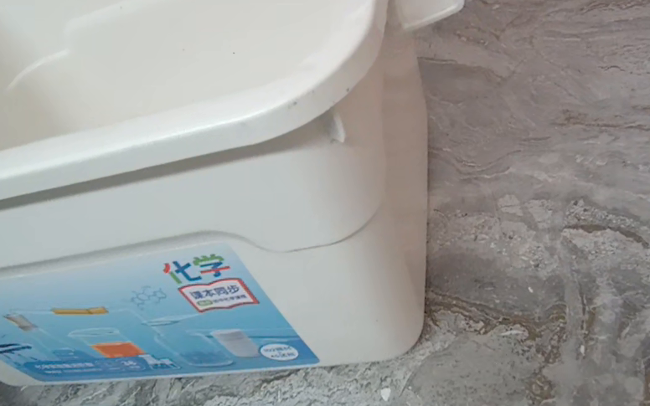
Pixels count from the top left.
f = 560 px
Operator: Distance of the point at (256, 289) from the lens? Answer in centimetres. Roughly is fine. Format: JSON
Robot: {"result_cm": 23}
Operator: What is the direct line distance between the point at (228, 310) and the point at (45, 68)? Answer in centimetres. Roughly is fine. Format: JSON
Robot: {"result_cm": 28}
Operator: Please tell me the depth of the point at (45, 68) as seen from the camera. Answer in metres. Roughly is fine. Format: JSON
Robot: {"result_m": 0.42}
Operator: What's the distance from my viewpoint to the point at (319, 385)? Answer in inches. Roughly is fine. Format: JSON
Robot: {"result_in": 11}
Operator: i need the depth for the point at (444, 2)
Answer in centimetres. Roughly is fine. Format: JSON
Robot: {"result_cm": 19}
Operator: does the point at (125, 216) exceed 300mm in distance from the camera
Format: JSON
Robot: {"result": false}
